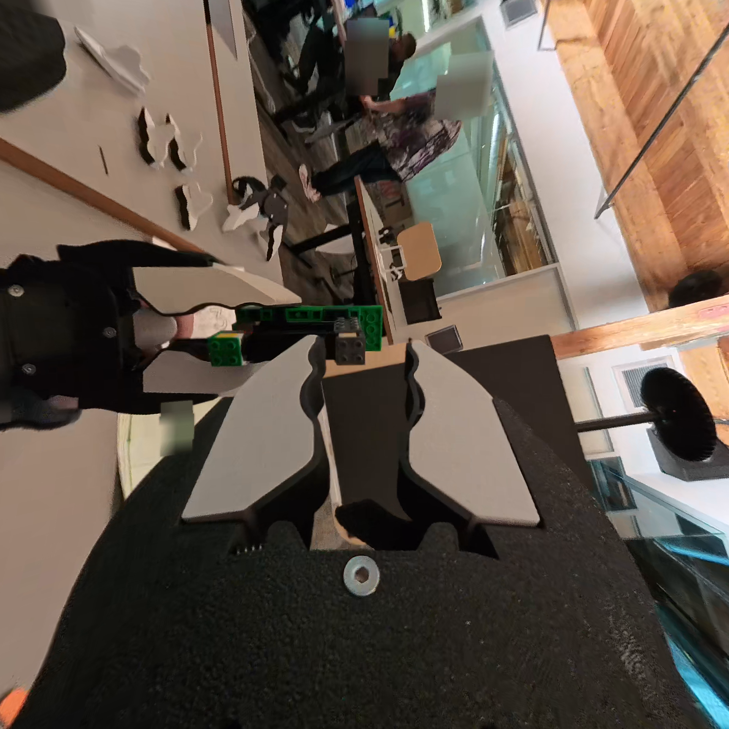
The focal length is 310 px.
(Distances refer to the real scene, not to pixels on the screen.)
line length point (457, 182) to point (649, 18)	6.7 feet
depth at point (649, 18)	7.8 feet
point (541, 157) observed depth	12.3 feet
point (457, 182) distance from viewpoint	13.7 feet
